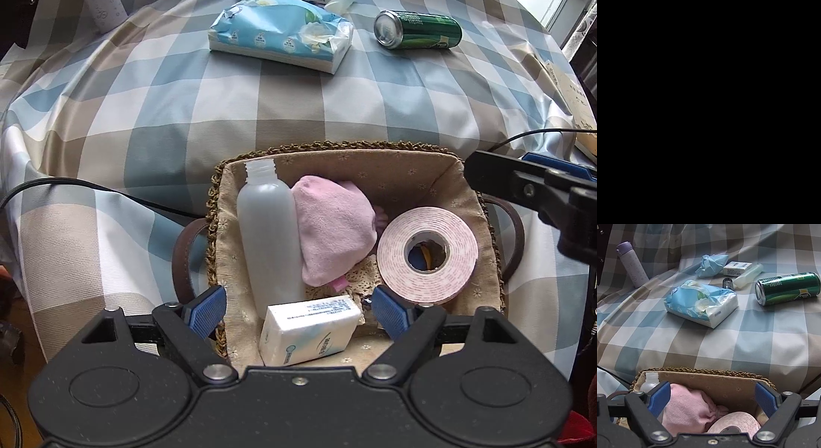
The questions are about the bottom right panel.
**Question:** How wide must the gripper open to fit around the large blue tissue pack at (702, 303) (m)? Return JSON.
**Answer:** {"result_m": 0.080}

**Question:** Please report the distance between the lens and the crumpled blue cloth at (711, 262). (Unit: m) Return JSON.
**Answer:** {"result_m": 0.499}

**Question:** What's the distance to the large blue tissue pack at (702, 303) from the camera position (m)? Return JSON.
**Answer:** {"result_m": 0.340}

